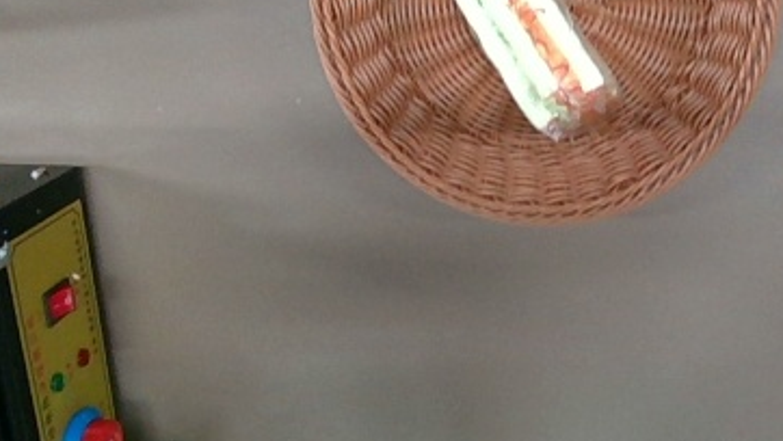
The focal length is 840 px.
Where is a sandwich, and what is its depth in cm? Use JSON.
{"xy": [526, 29], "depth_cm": 49.3}
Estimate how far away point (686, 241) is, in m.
0.625
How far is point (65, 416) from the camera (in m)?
0.604
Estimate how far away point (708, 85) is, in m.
0.558
